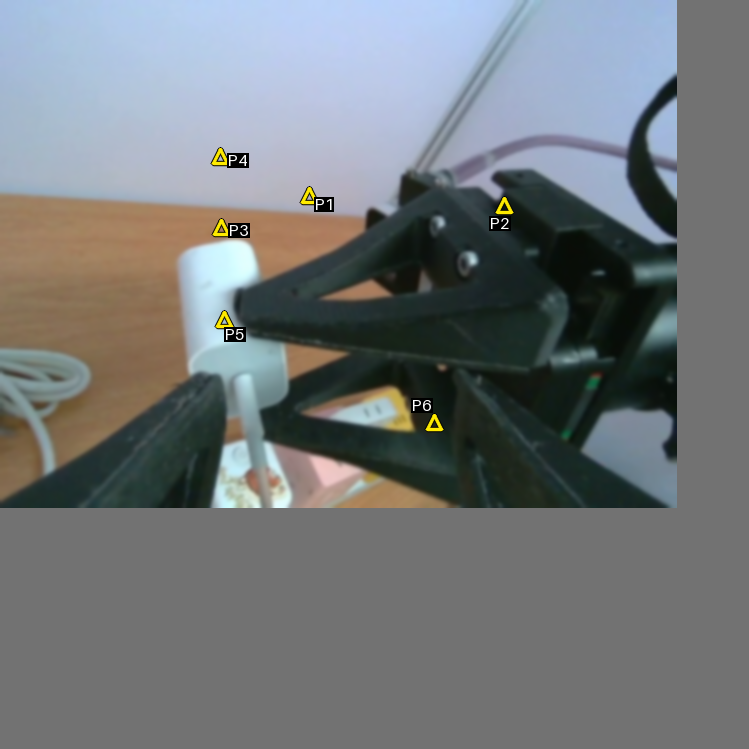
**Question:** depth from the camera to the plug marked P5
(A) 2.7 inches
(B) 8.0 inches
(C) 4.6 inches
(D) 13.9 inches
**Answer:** C

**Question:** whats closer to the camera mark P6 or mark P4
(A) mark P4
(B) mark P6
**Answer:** B

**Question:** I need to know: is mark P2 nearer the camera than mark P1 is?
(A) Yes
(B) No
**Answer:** A

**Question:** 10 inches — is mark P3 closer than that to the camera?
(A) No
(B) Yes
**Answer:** A

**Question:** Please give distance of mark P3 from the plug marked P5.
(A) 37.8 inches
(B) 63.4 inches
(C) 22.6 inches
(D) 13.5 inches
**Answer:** C

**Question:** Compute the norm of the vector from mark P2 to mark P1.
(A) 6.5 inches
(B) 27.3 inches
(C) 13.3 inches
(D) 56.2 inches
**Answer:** B

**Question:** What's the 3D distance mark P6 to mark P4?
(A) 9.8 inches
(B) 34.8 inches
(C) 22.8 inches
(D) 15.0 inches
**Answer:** C

